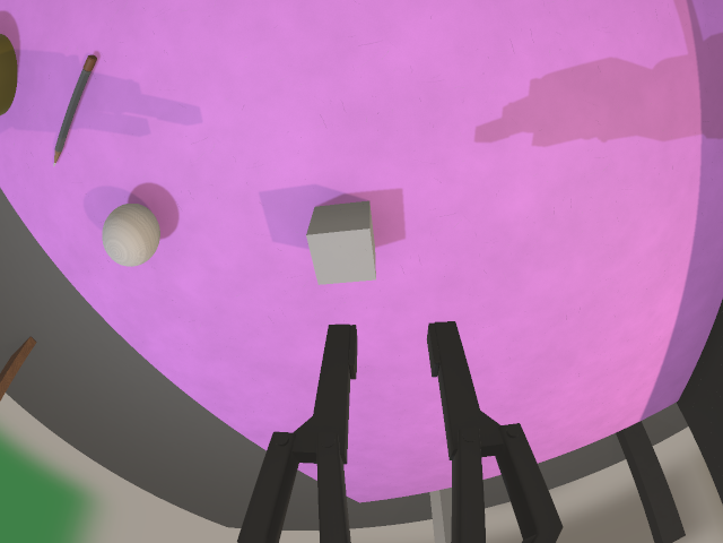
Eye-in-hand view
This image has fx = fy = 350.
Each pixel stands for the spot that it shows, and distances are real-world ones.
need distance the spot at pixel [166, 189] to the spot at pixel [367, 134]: 7.2 inches
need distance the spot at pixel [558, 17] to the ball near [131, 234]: 14.8 inches
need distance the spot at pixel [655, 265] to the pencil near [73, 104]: 24.8 inches
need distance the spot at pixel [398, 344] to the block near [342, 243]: 6.9 inches
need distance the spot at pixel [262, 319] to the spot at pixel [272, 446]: 10.8 inches
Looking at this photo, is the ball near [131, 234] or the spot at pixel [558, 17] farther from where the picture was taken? the ball near [131, 234]
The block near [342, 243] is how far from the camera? 9.8 inches
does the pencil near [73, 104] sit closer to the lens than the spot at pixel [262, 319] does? yes
